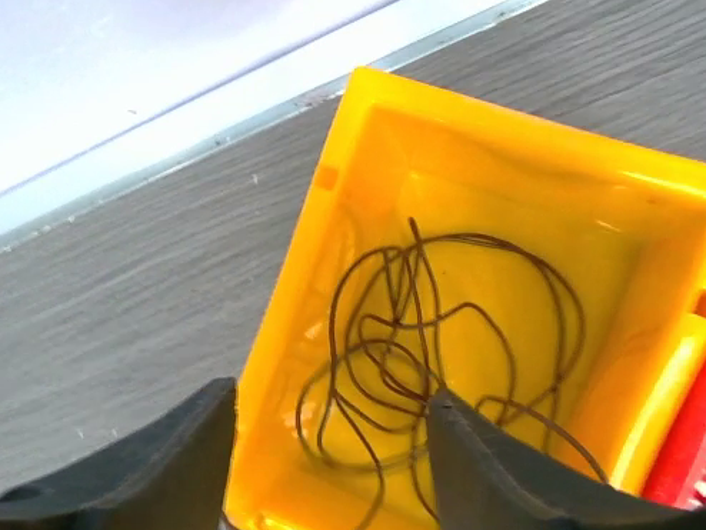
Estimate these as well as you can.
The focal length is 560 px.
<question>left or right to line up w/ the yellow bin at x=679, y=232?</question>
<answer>I'm going with right.</answer>
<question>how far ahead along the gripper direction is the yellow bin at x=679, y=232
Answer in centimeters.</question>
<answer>Approximately 5.2 cm.</answer>
